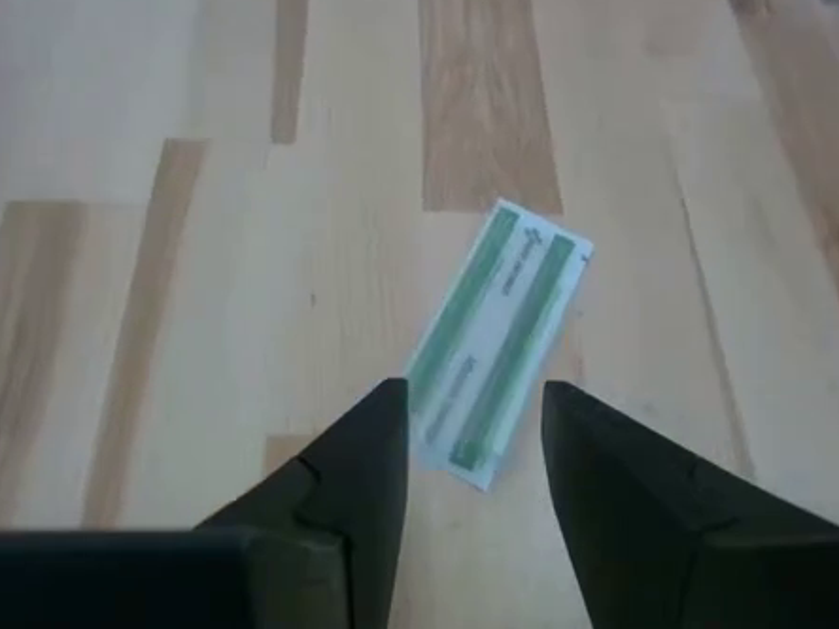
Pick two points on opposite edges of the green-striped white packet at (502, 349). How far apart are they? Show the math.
Actual span: about 3.3 cm
Endpoints: (438, 319), (540, 367)
Span in pixels = sqrt((540 - 438)^2 + (367 - 319)^2) = 113 px
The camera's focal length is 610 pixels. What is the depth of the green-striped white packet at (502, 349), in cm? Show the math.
Distance = focal length * actual span / span in pixels = 610 * 3.3 / 113 = 17.8 cm
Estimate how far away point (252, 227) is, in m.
0.20
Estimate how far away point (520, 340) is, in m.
0.18
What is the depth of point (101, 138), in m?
0.21
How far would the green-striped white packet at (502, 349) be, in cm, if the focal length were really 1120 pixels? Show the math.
Distance = focal length * actual span / span in pixels = 1120 * 3.3 / 113 = 32.7 cm
